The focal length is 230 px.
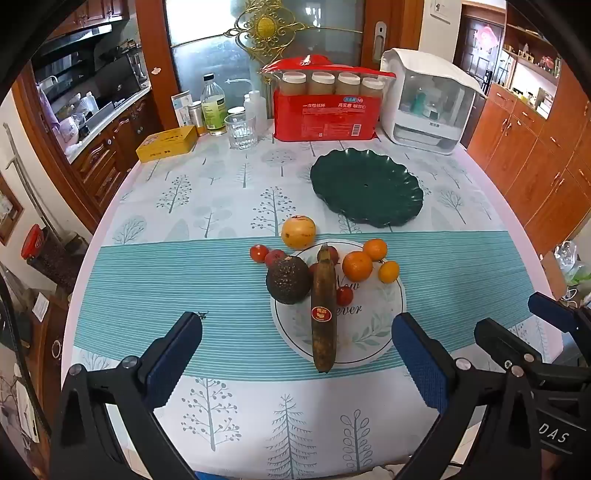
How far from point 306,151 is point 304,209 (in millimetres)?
210

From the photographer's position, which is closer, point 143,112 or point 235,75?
point 235,75

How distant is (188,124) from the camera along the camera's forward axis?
61.1cm

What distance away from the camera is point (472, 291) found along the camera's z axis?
0.318 metres

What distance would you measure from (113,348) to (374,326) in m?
0.421

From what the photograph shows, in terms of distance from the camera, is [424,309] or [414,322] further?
[424,309]

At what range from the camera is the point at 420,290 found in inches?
12.83

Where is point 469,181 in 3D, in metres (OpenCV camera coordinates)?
(0.519, -0.204, 0.503)

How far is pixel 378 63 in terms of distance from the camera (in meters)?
0.517

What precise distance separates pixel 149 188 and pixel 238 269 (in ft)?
1.176

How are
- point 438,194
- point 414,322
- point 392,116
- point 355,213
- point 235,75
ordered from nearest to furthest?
point 414,322
point 355,213
point 438,194
point 392,116
point 235,75

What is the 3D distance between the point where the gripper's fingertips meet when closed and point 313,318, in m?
0.158

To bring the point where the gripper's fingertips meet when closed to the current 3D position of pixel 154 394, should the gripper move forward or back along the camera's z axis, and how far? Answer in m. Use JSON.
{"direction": "back", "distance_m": 0.072}

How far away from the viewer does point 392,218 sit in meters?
0.393

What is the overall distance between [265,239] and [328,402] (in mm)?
272

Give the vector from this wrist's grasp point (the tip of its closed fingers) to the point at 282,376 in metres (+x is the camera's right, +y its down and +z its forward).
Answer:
(-0.015, 0.128, 0.130)

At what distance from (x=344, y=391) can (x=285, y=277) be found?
0.555 ft

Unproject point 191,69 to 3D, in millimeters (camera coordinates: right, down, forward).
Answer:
(-332, -586, 506)

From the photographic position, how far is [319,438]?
0.691 ft

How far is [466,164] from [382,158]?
37.4cm

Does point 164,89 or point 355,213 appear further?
point 164,89

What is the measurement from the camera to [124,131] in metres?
1.205

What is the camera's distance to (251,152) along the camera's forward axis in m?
0.543

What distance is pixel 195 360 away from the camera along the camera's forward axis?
0.268 m

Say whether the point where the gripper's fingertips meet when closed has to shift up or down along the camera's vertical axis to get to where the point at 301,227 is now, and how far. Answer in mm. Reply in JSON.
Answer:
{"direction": "up", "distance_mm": 68}

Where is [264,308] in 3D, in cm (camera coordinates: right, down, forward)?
(-4.2, 8.4, 31.5)

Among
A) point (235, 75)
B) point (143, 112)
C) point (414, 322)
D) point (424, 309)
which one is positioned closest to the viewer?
point (414, 322)
